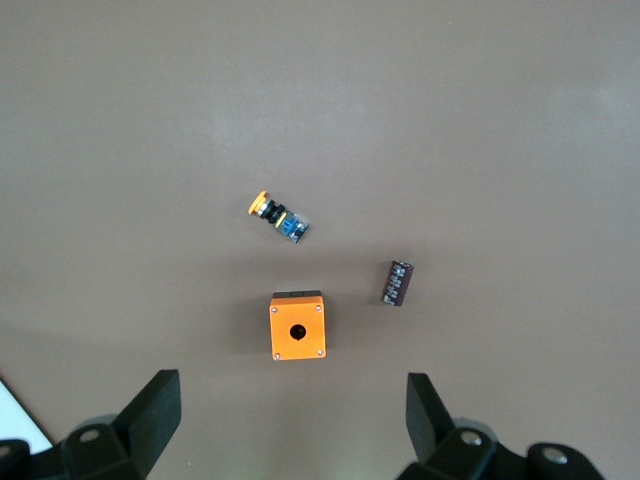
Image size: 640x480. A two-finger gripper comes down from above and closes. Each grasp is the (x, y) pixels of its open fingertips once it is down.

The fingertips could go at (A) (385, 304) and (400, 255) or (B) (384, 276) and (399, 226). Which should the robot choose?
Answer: A

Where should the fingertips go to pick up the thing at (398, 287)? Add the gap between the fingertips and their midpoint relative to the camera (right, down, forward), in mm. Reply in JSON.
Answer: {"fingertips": [[380, 277], [411, 285]], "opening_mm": 49, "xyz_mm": [109, 59, 570]}

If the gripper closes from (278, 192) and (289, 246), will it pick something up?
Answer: Yes

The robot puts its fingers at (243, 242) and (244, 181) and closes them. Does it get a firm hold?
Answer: No

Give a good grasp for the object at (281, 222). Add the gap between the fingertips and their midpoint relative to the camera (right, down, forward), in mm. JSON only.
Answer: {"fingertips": [[270, 230], [290, 200]], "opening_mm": 51, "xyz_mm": [-59, -36, 545]}

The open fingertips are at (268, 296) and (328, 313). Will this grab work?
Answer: Yes

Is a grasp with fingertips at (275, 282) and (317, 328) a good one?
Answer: No

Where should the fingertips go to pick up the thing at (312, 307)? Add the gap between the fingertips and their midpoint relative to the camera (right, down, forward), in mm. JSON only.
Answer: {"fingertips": [[266, 325], [329, 321]], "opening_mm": 90, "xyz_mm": [-35, 116, 548]}

